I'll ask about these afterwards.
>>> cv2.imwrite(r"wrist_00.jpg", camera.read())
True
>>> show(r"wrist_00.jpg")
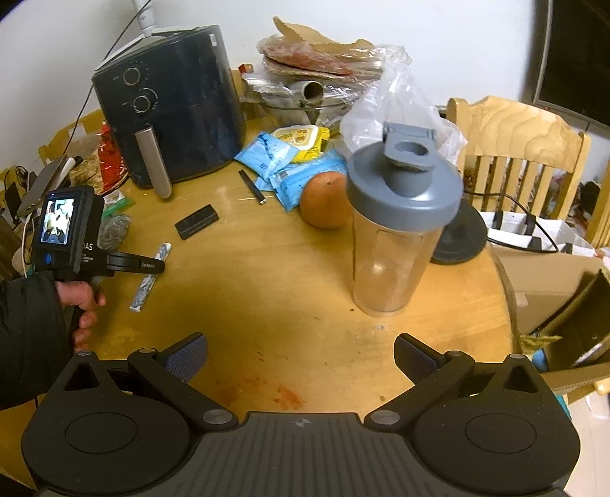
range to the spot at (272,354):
29.9 cm.
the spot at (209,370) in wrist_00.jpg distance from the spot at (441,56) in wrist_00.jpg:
95.0 cm.
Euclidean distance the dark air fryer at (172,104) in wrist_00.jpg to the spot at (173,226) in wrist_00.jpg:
21.1 cm.
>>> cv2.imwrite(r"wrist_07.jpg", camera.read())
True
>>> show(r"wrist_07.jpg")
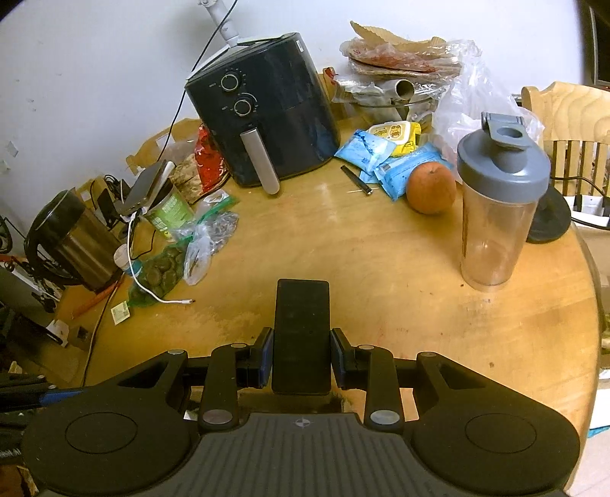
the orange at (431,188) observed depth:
36.2 cm.
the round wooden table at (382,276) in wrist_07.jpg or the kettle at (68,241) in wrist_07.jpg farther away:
The kettle.
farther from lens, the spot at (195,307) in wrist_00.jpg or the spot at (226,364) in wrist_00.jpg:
The spot at (195,307) in wrist_00.jpg.
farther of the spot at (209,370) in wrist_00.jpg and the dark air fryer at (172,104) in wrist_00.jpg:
The dark air fryer at (172,104) in wrist_00.jpg.
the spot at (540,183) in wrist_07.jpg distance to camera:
16.1 cm.
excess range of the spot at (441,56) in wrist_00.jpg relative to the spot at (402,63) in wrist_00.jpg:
21.4 cm.
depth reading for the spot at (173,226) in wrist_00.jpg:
44.7 cm.
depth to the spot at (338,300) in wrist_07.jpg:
36.8 cm.
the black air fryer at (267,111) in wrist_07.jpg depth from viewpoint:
46.5 cm.
